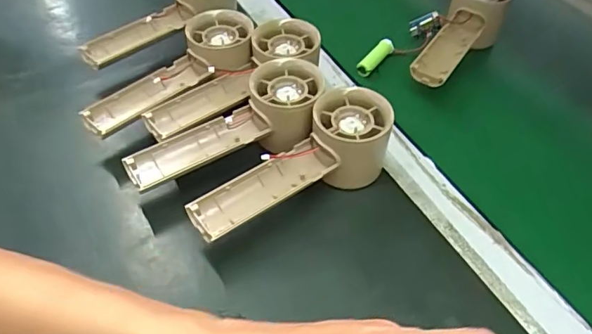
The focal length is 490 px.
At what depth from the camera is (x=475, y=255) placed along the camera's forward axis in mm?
341

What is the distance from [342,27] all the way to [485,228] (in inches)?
50.20

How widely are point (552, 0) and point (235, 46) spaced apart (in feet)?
1.242

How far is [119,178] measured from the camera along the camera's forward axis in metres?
0.397

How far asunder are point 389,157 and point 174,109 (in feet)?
0.574

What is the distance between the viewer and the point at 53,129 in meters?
0.405

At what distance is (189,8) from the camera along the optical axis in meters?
0.469

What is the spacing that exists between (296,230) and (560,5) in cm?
42.4

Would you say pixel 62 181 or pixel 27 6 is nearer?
pixel 62 181

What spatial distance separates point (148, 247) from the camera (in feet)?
1.117

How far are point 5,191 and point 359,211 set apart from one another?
268mm

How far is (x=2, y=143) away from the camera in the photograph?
40.3 cm

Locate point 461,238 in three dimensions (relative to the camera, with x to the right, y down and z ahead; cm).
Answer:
(11.7, 5.0, 34.8)

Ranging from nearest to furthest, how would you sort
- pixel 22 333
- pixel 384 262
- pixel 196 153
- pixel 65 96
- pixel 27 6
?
pixel 22 333
pixel 384 262
pixel 196 153
pixel 65 96
pixel 27 6

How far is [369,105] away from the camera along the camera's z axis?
1.200 feet

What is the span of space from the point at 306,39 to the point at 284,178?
0.139 m

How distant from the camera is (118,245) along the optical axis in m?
0.339

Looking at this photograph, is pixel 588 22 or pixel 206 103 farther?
pixel 588 22

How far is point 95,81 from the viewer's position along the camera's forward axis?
1.404 ft

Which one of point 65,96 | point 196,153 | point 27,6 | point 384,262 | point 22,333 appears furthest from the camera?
point 27,6

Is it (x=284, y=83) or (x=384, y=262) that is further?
(x=284, y=83)

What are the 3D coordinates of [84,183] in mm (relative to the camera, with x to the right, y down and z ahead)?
(-162, 13, 379)

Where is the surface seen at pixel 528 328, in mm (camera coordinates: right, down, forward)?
(145, 101, 308)
